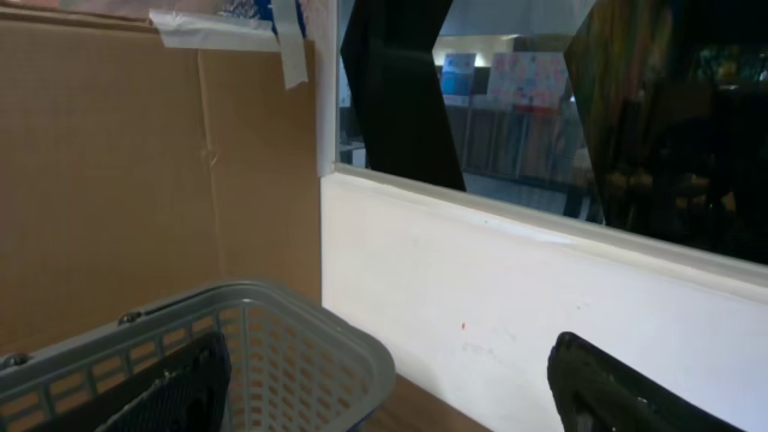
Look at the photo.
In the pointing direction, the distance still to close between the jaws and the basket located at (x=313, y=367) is 27.3 cm.
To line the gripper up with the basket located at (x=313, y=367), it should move 8.9 cm left and 30.1 cm down.
